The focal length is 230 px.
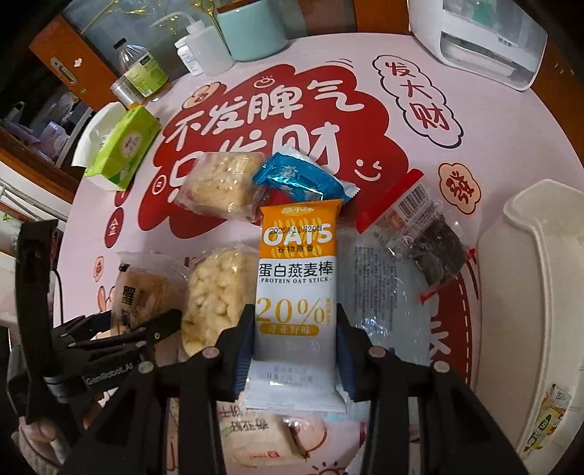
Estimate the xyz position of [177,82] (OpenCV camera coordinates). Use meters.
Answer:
(-0.273, -0.400, 0.359)

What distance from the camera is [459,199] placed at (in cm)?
15.8

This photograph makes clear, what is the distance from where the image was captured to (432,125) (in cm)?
18.3

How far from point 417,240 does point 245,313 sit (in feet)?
0.389

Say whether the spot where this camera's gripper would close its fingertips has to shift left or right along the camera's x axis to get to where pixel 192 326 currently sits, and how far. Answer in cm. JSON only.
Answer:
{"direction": "left", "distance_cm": 7.3}

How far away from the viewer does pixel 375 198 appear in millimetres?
177

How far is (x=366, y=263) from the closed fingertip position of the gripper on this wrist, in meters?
0.056

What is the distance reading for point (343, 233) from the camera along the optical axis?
0.487ft

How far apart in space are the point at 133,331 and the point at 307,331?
121mm

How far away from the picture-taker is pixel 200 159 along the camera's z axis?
0.663 feet

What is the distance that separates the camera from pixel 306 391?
9.6 cm

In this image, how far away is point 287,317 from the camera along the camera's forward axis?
0.354 ft

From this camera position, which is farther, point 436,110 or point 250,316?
point 436,110

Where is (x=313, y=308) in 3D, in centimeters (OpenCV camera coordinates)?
(1.0, 2.8, 10.7)

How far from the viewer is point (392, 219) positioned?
0.146 meters

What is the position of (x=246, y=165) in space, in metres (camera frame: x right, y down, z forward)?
(-0.040, -0.075, 0.181)

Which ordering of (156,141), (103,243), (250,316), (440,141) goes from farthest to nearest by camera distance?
(156,141) → (103,243) → (440,141) → (250,316)

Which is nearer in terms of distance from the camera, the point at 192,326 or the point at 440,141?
the point at 192,326

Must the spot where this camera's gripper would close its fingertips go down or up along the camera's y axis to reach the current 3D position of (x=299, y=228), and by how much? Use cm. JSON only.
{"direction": "up", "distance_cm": 5.0}

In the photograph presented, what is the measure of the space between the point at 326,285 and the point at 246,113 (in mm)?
250

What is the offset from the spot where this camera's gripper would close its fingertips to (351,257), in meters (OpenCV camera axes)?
(0.037, -0.033, 0.013)

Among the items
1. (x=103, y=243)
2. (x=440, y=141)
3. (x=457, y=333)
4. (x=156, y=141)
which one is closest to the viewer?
(x=457, y=333)

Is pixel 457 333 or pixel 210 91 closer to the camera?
pixel 457 333

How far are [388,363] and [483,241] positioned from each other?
0.140 metres

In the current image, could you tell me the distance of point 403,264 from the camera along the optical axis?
0.136 m

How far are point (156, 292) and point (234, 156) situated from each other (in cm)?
13.8

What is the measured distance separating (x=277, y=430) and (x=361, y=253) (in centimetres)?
14.8
